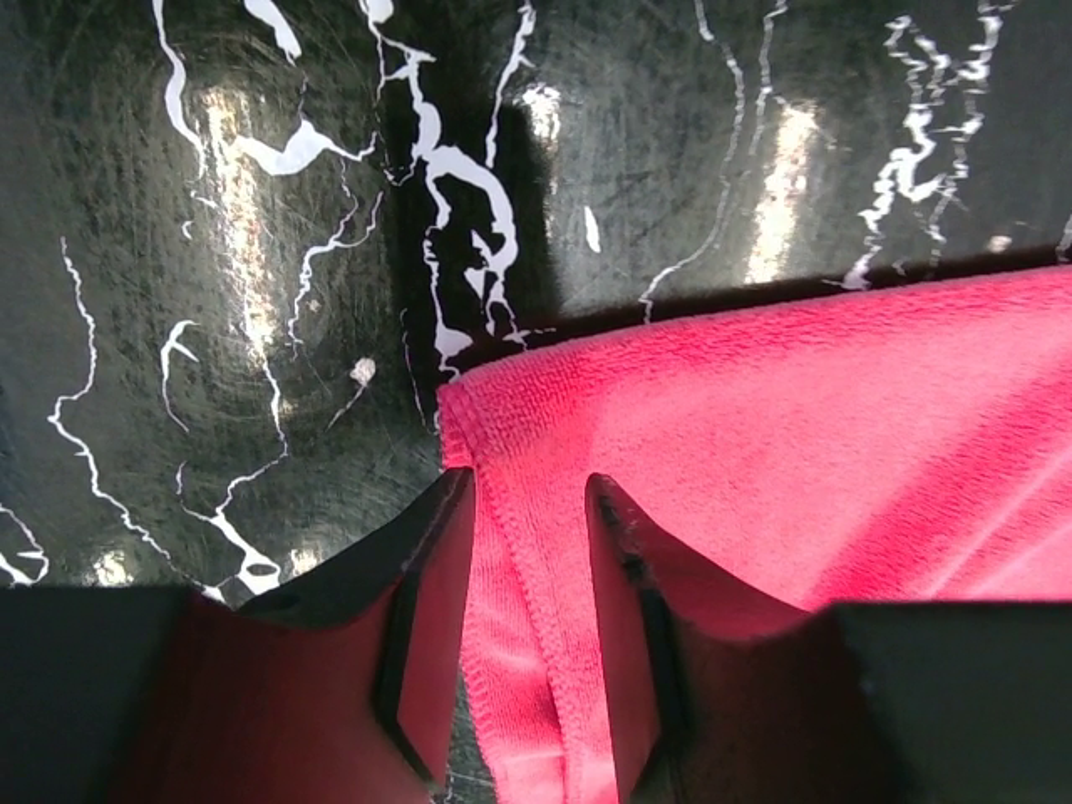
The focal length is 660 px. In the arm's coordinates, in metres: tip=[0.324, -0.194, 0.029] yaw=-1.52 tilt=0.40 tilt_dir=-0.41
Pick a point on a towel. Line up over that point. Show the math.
Towel: at (858, 444)
Where the gripper would land: (524, 474)
Error right in the image ≈ 0.090 m
Error up in the image ≈ -0.003 m
Image right, in the arm's axes = (cos(yaw), sin(yaw)) = (cos(-1.52), sin(-1.52)) = (0.051, -0.999)
Image up, in the arm's axes = (-sin(yaw), cos(yaw)) = (0.999, 0.051)
Move = error right × image right + error up × image up = 0.090 × (0.051, -0.999) + (-0.003) × (0.999, 0.051) = (0.002, -0.090) m
New position = tip + move = (0.324, -0.194) + (0.002, -0.090) = (0.326, -0.284) m
Distance to move = √(0.002² + (-0.090)²) = 0.090 m
Lined up before the move (within 0.02 m)? 0.090 ≥ 0.02, so no
